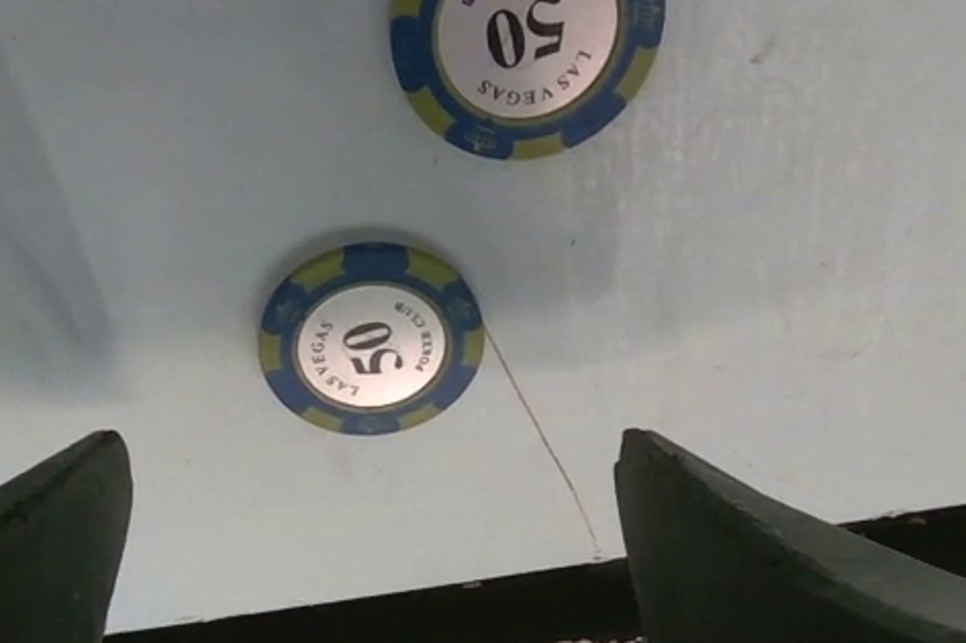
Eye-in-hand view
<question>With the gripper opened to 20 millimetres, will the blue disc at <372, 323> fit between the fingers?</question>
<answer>no</answer>
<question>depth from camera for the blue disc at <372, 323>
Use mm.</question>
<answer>Estimated at 153 millimetres.</answer>
